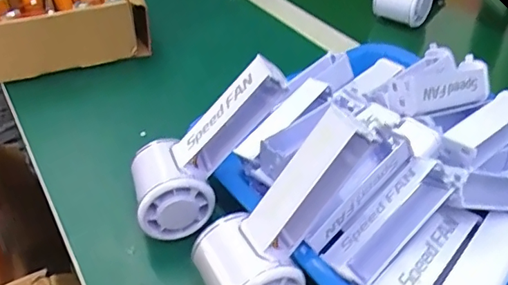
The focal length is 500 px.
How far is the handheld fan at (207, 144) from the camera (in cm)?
38.4
